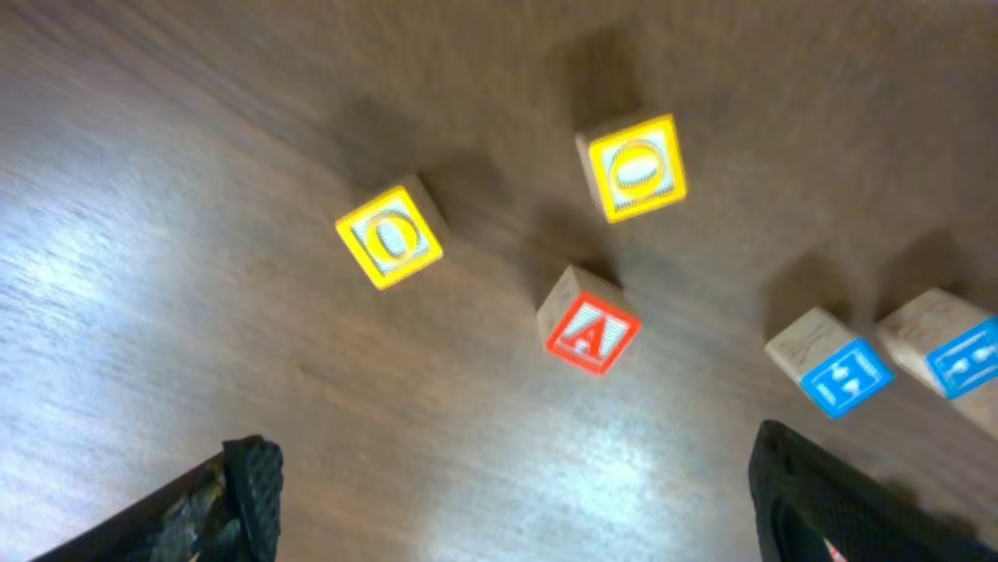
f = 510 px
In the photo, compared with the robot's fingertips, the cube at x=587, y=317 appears higher.
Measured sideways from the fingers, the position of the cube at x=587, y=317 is 1.4 inches right.
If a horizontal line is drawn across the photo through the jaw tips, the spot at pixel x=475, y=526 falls below it.
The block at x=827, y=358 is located 7.1 inches from the end effector's fingertips.
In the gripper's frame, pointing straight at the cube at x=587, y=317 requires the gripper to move down.
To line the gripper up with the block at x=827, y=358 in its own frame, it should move 5.5 inches right and 2.0 inches down.
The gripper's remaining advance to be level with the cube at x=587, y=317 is 4.1 inches.
